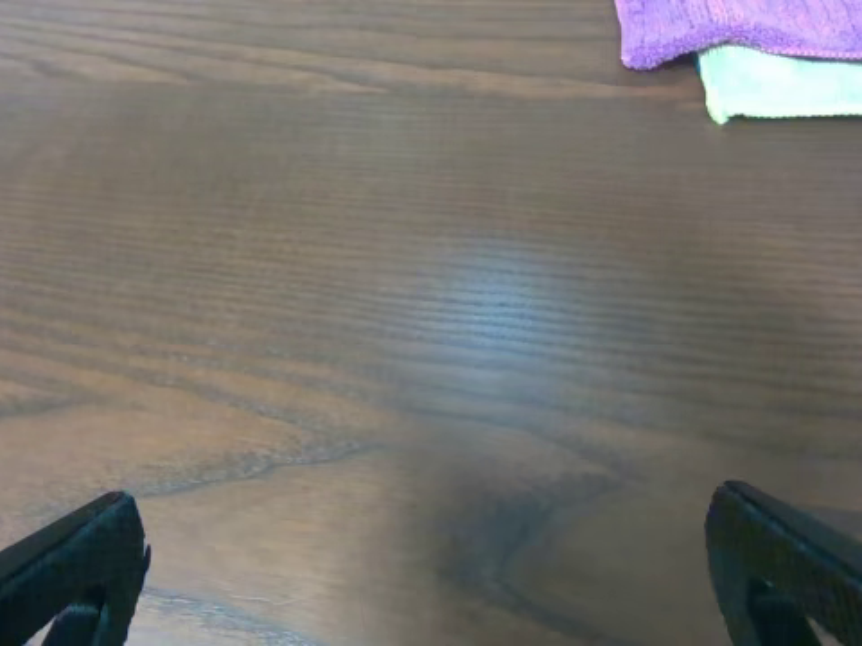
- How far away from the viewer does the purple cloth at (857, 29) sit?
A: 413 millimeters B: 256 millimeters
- B: 256 millimeters
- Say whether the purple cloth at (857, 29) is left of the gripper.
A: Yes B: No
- B: No
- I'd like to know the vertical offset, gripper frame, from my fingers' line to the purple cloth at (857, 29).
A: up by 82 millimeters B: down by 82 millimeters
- A: up by 82 millimeters
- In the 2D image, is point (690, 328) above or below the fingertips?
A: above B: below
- A: above
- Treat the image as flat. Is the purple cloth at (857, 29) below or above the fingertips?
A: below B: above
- B: above
